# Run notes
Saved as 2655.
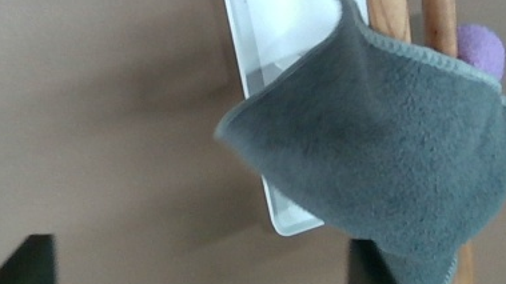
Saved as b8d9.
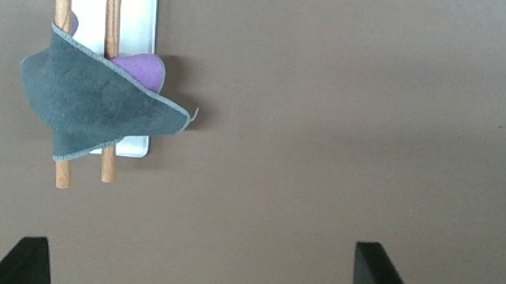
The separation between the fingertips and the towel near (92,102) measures 36.2 cm.
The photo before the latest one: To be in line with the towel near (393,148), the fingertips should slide 7.4 cm to the right.
